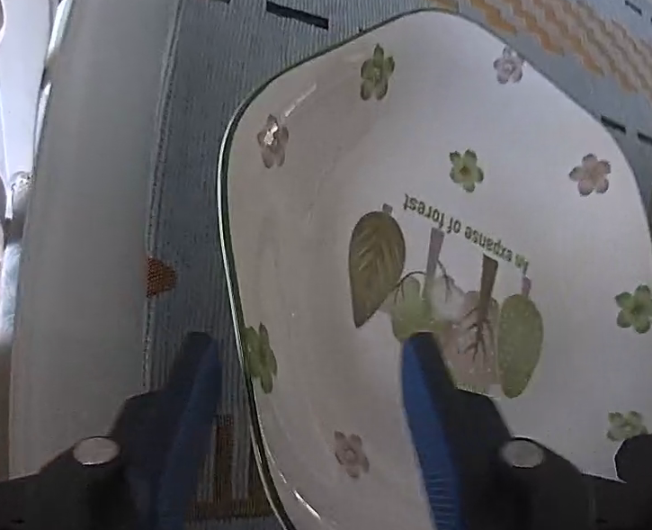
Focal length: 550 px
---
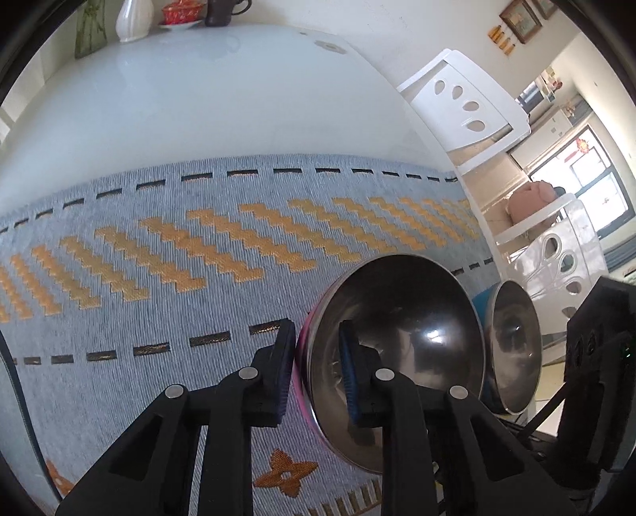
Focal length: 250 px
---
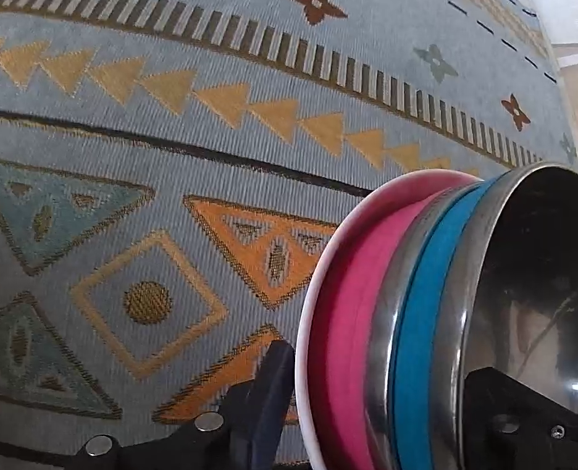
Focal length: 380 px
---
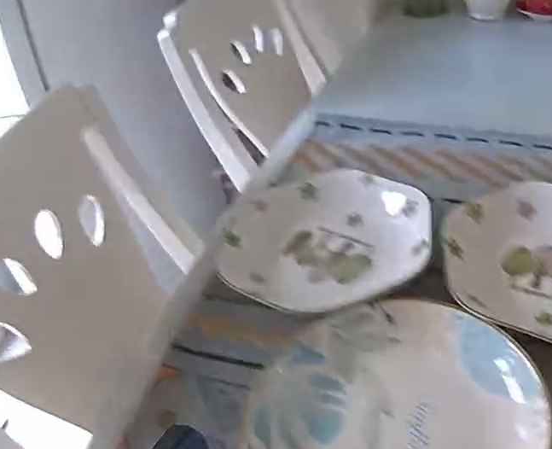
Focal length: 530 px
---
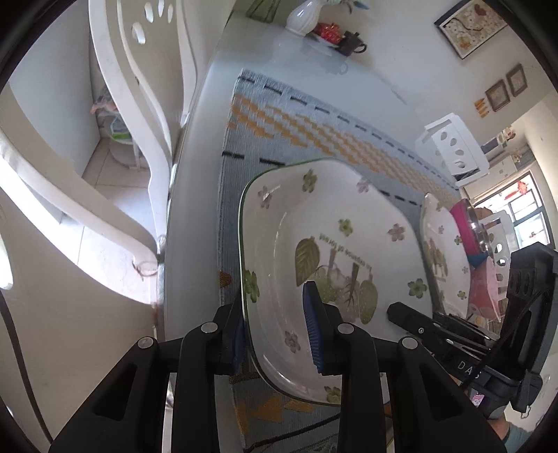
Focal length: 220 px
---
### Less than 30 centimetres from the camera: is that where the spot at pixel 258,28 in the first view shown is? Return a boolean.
True

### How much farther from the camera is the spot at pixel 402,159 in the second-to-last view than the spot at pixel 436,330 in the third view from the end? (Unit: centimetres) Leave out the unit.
51.4

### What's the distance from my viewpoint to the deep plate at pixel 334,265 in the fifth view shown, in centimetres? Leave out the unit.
16.1

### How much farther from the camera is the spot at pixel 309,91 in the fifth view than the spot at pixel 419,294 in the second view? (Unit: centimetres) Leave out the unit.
13.1

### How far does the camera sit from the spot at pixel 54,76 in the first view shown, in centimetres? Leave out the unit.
14.7

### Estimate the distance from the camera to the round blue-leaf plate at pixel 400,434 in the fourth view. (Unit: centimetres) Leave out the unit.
31.9

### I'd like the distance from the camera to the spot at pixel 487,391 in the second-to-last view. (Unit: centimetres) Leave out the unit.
32.3

